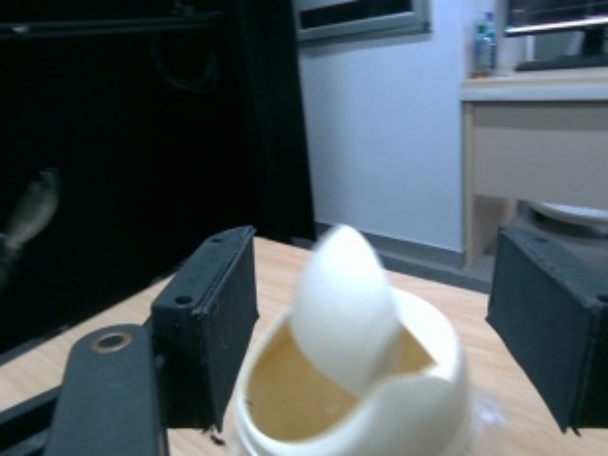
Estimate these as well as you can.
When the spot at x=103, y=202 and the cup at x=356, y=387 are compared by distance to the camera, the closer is the cup at x=356, y=387.
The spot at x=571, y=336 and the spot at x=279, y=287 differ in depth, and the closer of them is the spot at x=571, y=336.
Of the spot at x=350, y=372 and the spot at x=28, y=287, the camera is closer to the spot at x=350, y=372.
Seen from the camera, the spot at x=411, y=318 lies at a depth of 8.5 inches.
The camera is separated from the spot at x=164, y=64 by 64.0 inches.
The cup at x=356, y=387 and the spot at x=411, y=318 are 1.9 inches apart.
